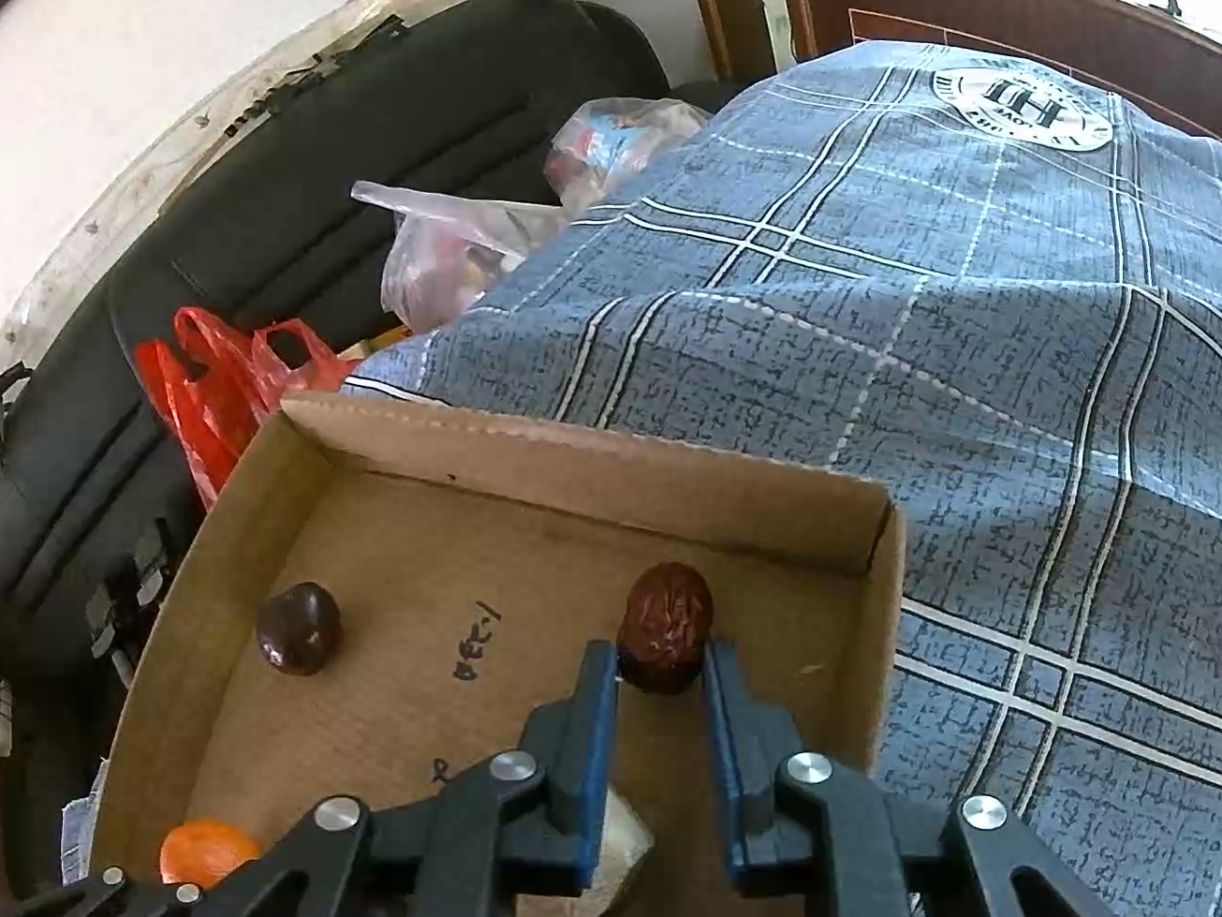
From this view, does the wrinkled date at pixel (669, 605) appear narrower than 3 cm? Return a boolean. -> True
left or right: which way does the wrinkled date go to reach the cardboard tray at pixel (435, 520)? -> Left
